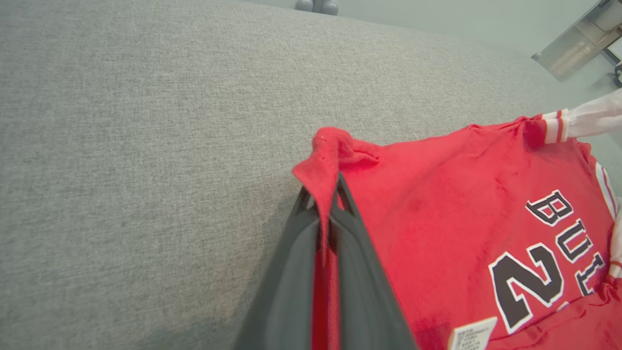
Depth of the point at (145, 11) from the viewer? Round it.
Answer:
19 cm
What is the depth value of the point at (160, 51)? Round it.
Answer:
17 cm
Any idea how far the point at (145, 11) is from the point at (572, 261)? Round it.
Answer:
39 cm
dist the point at (160, 51) to the point at (211, 157)? Round it.
Answer:
9 cm
Checking: how far is the point at (264, 94) from my camera right now? Round it.
Answer:
17 cm
If I'm looking through this camera, how far away is the point at (572, 261)? Round it.
Answer:
19 cm
Could you estimate how far the point at (123, 183) is from the camera? Round it.
Answer:
12 cm
